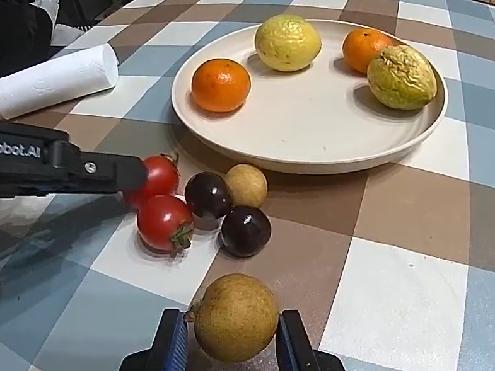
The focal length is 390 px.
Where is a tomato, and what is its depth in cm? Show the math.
Position in the image: (164, 221)
Edges: (158, 250), (171, 195)
Size in the image = √((171 - 158)² + (250 - 195)²) = 57 px
Actual size ≈ 2.9 cm
Distance from the camera = focal length × actual size / size in the image = 390 × 2.9 / 57 = 19.8 cm
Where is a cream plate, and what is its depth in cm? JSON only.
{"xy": [318, 118], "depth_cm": 25.9}
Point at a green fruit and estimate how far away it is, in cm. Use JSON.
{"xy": [402, 79], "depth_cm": 22.2}
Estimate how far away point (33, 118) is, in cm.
33.5
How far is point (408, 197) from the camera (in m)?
0.210
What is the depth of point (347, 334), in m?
0.168
